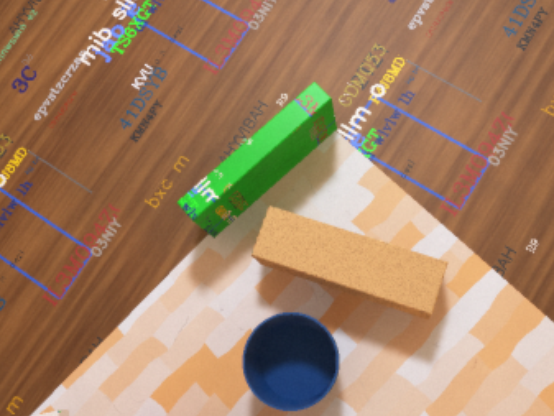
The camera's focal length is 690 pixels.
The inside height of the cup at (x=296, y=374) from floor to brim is 42 mm.
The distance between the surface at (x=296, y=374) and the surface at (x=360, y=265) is 92 mm.
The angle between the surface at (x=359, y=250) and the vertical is 90 deg.
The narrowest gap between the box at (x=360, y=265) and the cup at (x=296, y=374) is 26 mm.
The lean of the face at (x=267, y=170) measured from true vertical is 0 deg.
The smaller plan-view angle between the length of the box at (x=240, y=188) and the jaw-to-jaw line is 42 deg.
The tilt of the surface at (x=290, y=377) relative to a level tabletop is 0 deg.
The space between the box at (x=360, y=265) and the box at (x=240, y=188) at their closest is 21 mm.
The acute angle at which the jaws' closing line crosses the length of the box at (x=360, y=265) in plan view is 19 deg.
